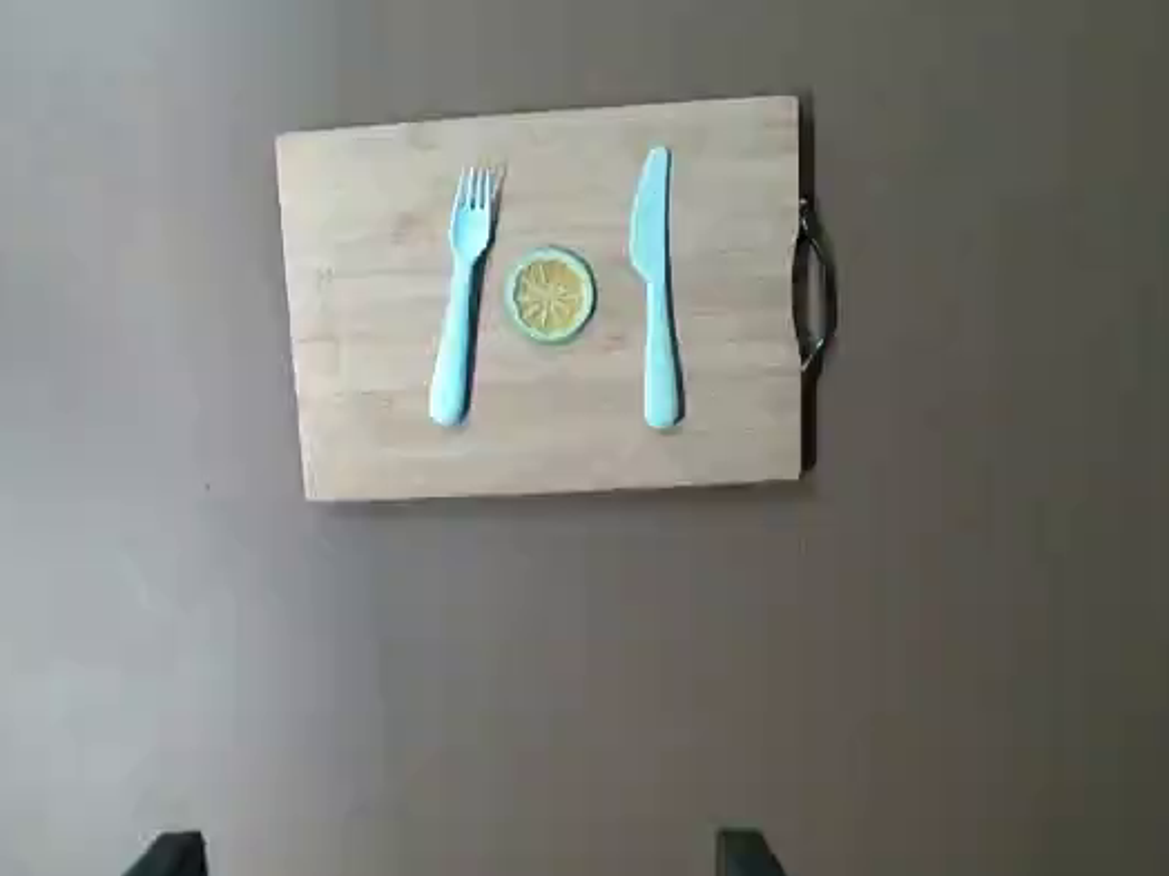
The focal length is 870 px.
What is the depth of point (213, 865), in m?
0.656
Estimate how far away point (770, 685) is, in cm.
60.2
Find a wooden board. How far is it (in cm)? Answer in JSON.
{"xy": [366, 192], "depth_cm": 56.2}
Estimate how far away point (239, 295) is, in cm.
58.8
